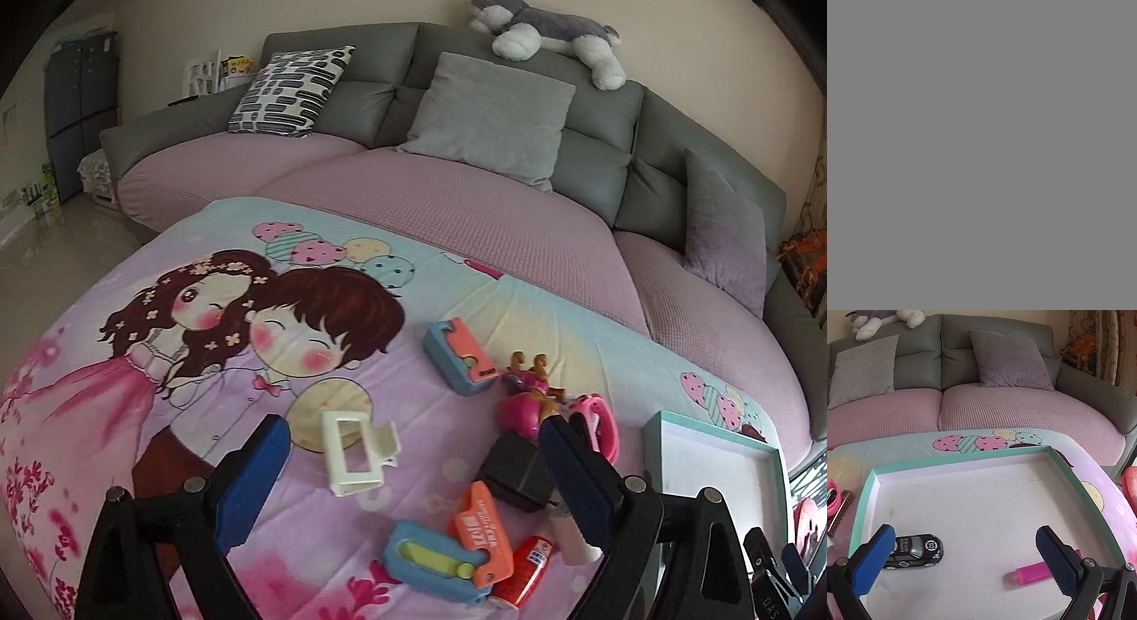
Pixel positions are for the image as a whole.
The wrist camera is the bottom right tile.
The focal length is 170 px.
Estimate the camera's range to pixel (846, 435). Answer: approx. 379 millimetres
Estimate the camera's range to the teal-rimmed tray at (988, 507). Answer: approx. 210 millimetres
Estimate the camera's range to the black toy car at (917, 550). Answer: approx. 137 millimetres
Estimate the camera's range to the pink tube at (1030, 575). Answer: approx. 136 millimetres
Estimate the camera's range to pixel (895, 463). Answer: approx. 274 millimetres
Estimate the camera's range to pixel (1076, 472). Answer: approx. 268 millimetres
